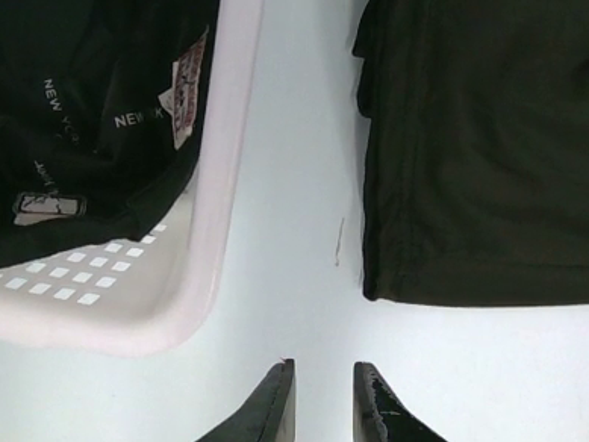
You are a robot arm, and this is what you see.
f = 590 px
[request] Gust hitting the fabric at (585,103) on its centre-facing side: would it move right or left in the photo?
[reply] Right.
[request] After spinning the image a full circle, would the white slotted basket at (123,298) lie right or left of centre?
[reply] Left.
[request] If you pull the fabric at (585,103) toward the centre of the photo, on which side of it are you, left or right?
[reply] Left.
